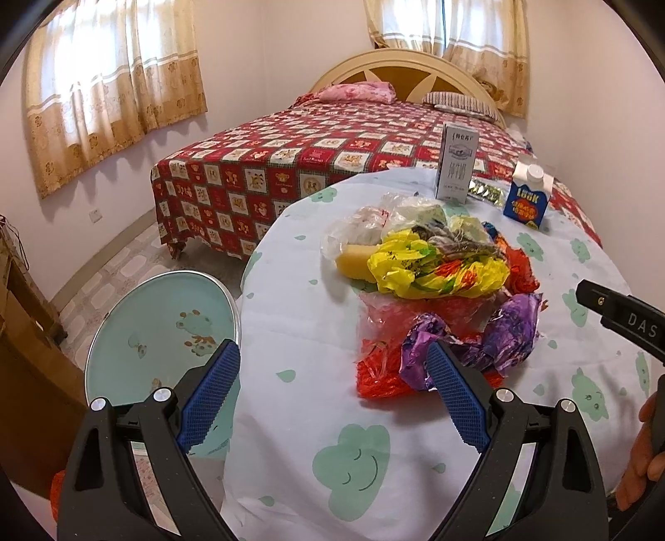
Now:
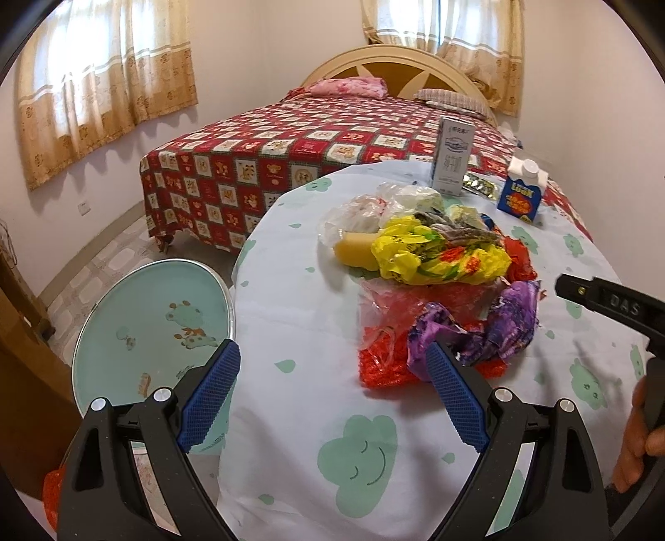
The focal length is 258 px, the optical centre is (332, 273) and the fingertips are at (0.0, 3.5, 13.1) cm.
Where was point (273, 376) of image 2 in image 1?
[274, 385]
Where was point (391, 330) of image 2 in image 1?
[384, 345]
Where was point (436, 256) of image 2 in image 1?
[432, 270]
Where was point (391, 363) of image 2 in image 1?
[385, 375]
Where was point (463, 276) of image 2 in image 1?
[459, 290]
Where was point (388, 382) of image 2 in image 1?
[383, 393]
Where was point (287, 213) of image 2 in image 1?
[293, 225]
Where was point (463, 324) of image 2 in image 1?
[460, 336]
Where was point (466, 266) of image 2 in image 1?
[461, 281]
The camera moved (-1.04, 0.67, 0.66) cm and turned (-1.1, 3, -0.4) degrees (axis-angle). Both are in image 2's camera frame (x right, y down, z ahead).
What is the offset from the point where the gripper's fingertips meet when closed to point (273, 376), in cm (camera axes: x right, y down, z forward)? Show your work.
In image 1: (274, 385)
Lens distortion: small
Without the rotation = (274, 385) rotated by (1.1, -3, 0.4) degrees = (259, 380)
Disparity in x = 259 − 273 = -14 px
Pixels from centre = 259 − 332 = -73 px
Depth = (focal length × move right − pixels from centre × move ahead) / disparity = (258 × (-1.04) − (-73) × 0.66) / (-14) = (-268.32 − (-48.18)) / (-14) = -220.14 / (-14) = 15.7 cm
Right of the camera ≈ -3.9 cm
Down from the camera ≈ 6.8 cm
Offset = (right, down, depth) − fingertips = (-3.9, 6.8, 15.7) − (0.0, 3.5, 13.1) = (-3.9, 3.3, 2.6) cm
Is that point where the fingertips would close? no
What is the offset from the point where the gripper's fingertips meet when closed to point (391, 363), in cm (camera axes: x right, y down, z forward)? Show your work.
In image 1: (385, 375)
Lens distortion: small
Without the rotation = (385, 375) rotated by (1.1, -3, 0.4) degrees = (370, 369)
Disparity in x = 370 − 391 = -21 px
Pixels from centre = 370 − 332 = 38 px
Depth = (focal length × move right − pixels from centre × move ahead) / disparity = (258 × (-1.04) − 38 × 0.66) / (-21) = (-268.32 − 25.08) / (-21) = -293.4 / (-21) = 14.0 cm
Right of the camera ≈ 3.4 cm
Down from the camera ≈ 5.2 cm
Offset = (right, down, depth) − fingertips = (3.4, 5.2, 14.0) − (0.0, 3.5, 13.1) = (3.4, 1.7, 0.9) cm
Is that point where the fingertips would close? no
